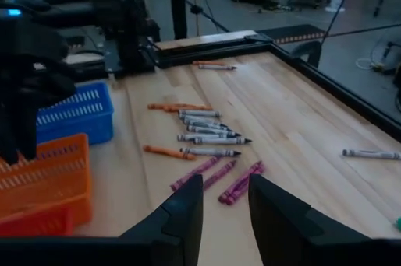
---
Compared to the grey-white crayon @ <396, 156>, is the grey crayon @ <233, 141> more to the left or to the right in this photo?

Left.

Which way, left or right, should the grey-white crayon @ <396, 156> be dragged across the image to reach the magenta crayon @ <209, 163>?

Left.

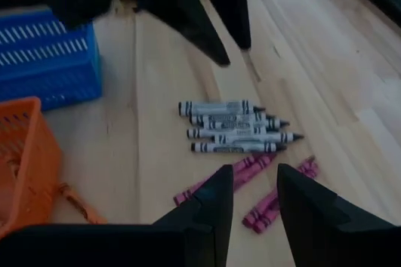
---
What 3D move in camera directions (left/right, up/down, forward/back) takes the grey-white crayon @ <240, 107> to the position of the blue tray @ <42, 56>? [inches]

9.8 inches left, 2.7 inches up, 1.6 inches forward.

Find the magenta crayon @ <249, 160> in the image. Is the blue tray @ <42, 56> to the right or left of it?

Left.

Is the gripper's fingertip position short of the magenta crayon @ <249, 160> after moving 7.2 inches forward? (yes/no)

No.

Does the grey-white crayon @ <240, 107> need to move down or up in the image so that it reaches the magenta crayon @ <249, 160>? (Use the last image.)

Down.

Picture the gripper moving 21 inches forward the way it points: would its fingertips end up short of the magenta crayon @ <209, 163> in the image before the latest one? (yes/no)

No.

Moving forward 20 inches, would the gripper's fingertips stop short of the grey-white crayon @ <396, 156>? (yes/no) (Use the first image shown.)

No.

